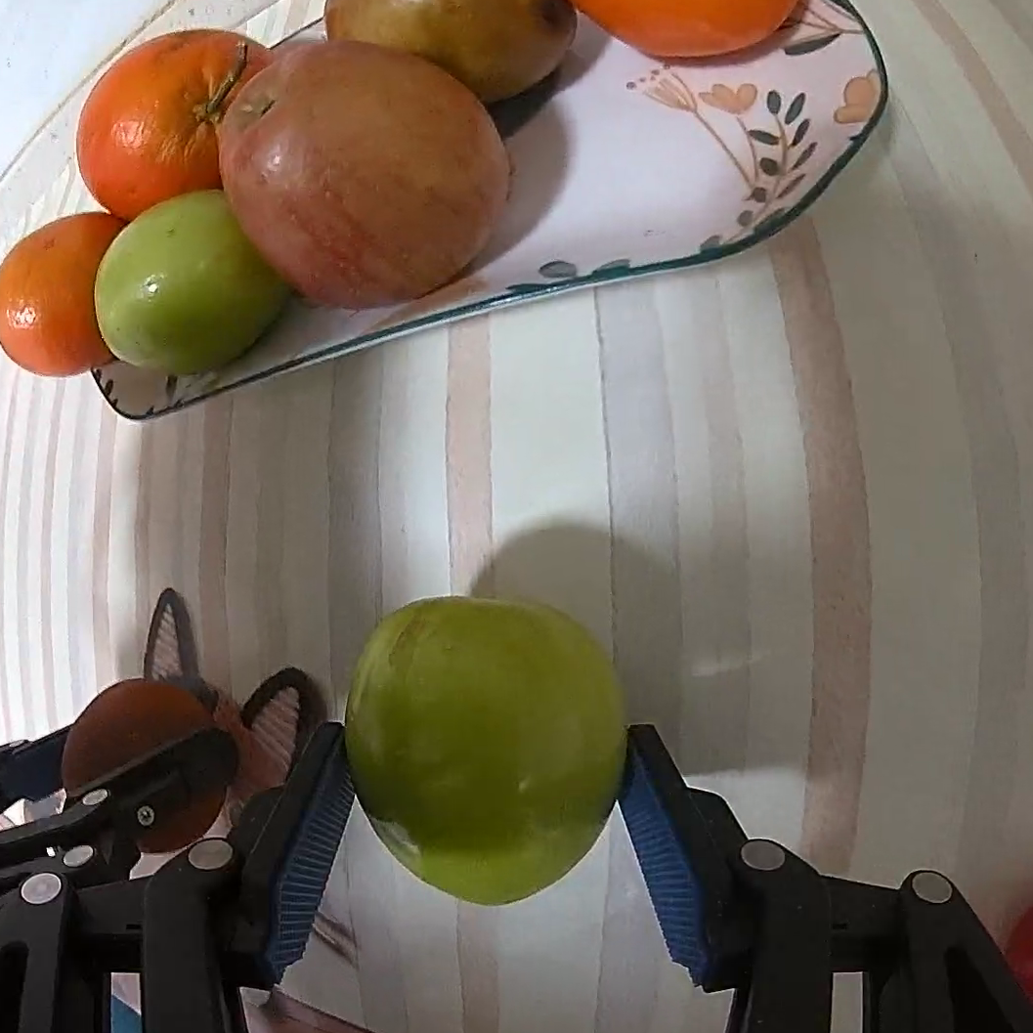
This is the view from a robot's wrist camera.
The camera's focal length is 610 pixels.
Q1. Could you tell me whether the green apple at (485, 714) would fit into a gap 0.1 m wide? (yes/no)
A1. yes

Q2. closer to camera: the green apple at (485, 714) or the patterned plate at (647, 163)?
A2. the green apple

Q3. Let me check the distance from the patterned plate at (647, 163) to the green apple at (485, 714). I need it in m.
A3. approximately 0.126 m

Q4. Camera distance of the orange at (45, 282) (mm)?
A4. approximately 130 mm

